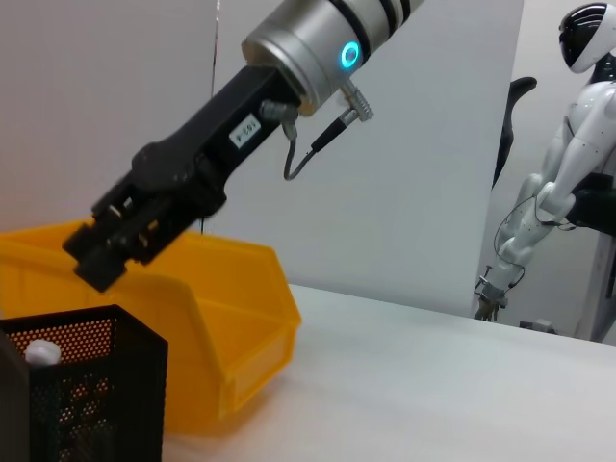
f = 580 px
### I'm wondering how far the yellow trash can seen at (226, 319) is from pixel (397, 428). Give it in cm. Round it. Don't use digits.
seventeen centimetres

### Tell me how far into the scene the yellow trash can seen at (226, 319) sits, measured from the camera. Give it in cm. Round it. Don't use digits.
fifty-three centimetres

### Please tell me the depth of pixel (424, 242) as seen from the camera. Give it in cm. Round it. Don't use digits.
seventy-nine centimetres

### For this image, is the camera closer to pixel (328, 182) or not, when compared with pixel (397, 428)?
no

